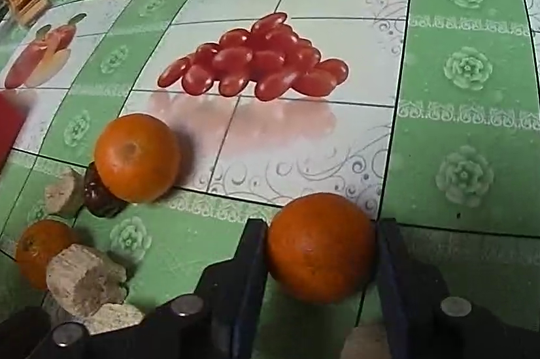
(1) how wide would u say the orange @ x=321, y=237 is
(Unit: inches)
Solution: 1.2 inches
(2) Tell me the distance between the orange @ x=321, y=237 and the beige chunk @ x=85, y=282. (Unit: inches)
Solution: 3.4 inches
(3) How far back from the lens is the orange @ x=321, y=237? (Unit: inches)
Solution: 4.1 inches
